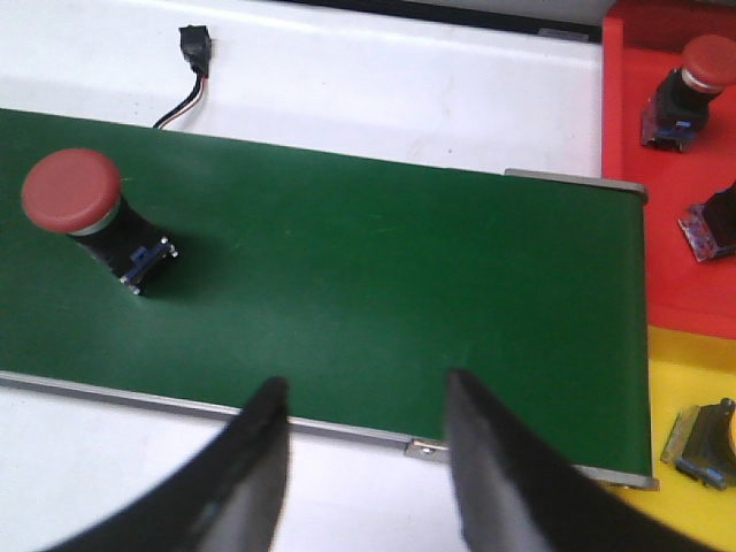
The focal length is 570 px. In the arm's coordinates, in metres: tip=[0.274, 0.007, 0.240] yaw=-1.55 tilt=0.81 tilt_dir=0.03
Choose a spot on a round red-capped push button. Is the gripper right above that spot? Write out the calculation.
Round red-capped push button: pixel (73, 186)
Where the gripper would land: (383, 497)
Offset right in the image ≈ -0.116 m
Offset up in the image ≈ 0.102 m
Image right, in the arm's axes = (cos(yaw), sin(yaw)) = (cos(-1.55), sin(-1.55)) = (0.021, -1.000)
Image up, in the arm's axes = (-sin(yaw), cos(yaw)) = (1.000, 0.021)
Move = offset right × image right + offset up × image up = -0.116 × (0.021, -1.000) + 0.102 × (1.000, 0.021) = (0.100, 0.118) m
Target = tip + move = (0.274, 0.007) + (0.100, 0.118) = (0.374, 0.125) m
Distance to move = √(0.100² + 0.118²) = 0.155 m
Lined up (within 0.02 m)? 0.155 ≥ 0.02, so no
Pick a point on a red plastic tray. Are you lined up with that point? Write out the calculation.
Red plastic tray: pixel (691, 293)
Where the gripper would land: (383, 497)
Offset right in the image ≈ 0.196 m
Offset up in the image ≈ 0.115 m
Image right, in the arm's axes = (cos(yaw), sin(yaw)) = (cos(-1.55), sin(-1.55)) = (0.021, -1.000)
Image up, in the arm's axes = (-sin(yaw), cos(yaw)) = (1.000, 0.021)
Move = offset right × image right + offset up × image up = 0.196 × (0.021, -1.000) + 0.115 × (1.000, 0.021) = (0.119, -0.194) m
Target = tip + move = (0.274, 0.007) + (0.119, -0.194) = (0.393, -0.187) m
Distance to move = √(0.119² + (-0.194)²) = 0.228 m
Lined up (within 0.02 m)? 0.228 ≥ 0.02, so no
